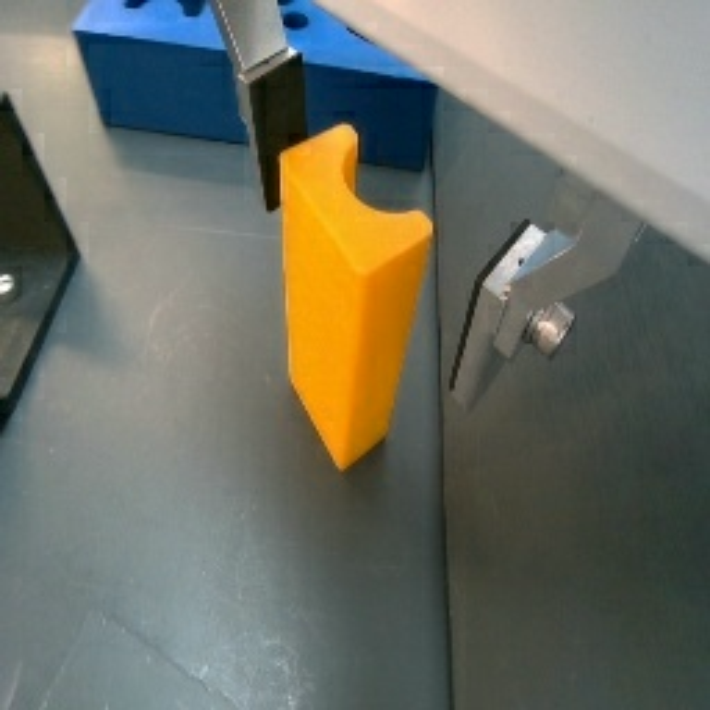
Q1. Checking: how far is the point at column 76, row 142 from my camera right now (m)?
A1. 0.293 metres

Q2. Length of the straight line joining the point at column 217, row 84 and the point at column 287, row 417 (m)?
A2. 0.174 metres

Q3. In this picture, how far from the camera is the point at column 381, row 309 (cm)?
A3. 13.6 centimetres

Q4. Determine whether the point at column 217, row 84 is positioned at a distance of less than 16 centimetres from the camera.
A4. No

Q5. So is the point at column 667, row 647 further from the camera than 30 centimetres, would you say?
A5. No

